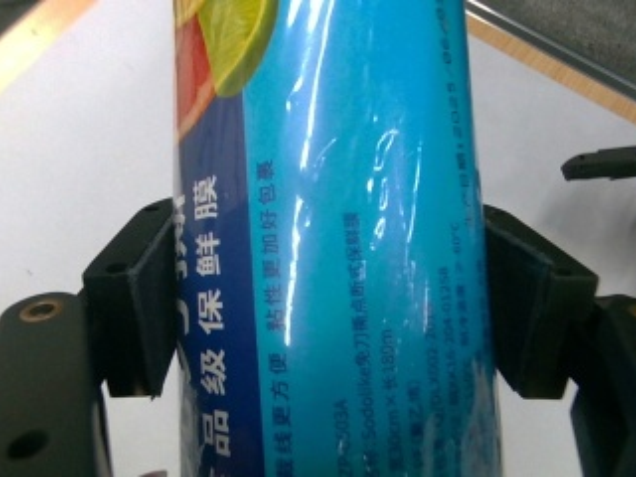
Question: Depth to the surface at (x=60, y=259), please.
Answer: 289 mm

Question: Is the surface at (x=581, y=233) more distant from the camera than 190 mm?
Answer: yes

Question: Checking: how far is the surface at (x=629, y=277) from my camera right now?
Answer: 310 mm

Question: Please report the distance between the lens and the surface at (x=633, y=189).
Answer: 330 mm

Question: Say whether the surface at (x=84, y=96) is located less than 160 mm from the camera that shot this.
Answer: no

